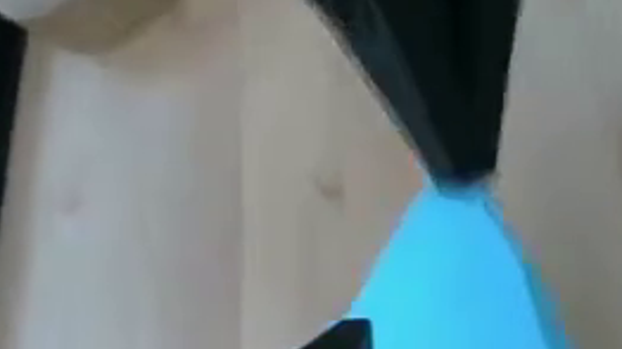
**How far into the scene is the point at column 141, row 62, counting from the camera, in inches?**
Estimated at 14.7 in.

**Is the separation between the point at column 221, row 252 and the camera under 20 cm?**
No.

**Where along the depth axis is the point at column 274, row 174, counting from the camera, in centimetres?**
28.8 cm, roughly.

